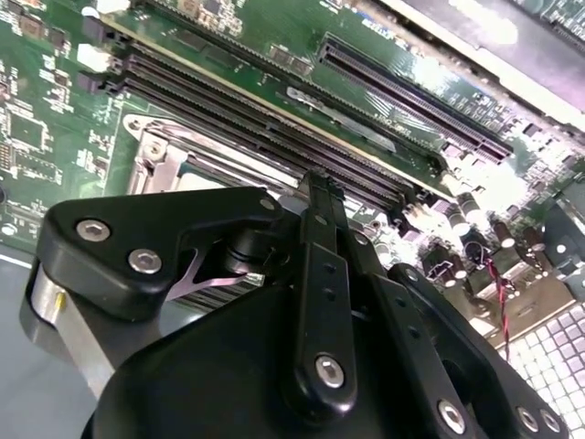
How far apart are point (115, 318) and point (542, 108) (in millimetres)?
97

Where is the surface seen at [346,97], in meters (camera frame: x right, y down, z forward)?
(0.023, -0.049, 0.148)

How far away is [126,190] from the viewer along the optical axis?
18.3 cm

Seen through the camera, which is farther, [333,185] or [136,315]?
[333,185]

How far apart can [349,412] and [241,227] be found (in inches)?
2.16

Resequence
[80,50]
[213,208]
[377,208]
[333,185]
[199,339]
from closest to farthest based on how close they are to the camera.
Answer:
1. [199,339]
2. [213,208]
3. [80,50]
4. [333,185]
5. [377,208]

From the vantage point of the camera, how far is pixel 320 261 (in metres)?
0.09

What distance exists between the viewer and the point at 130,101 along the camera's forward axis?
0.15m

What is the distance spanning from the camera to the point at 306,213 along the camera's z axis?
120 mm

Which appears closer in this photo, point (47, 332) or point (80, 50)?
point (47, 332)

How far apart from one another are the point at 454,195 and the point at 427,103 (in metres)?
0.04

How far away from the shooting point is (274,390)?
0.205 feet

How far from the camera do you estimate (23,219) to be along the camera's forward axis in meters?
0.20

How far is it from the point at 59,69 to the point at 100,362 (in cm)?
13.6

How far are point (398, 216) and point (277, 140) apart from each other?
0.07 metres

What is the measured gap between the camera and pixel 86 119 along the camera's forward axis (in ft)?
0.53

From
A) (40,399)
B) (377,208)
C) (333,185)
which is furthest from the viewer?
(40,399)

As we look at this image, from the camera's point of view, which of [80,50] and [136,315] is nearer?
[136,315]

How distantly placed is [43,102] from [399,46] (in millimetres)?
152

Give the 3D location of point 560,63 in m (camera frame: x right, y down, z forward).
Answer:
(0.054, -0.031, 0.071)

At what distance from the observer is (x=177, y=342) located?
0.06 metres

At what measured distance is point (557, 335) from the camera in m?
0.17

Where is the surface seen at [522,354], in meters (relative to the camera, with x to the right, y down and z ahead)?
(0.114, 0.067, 0.177)
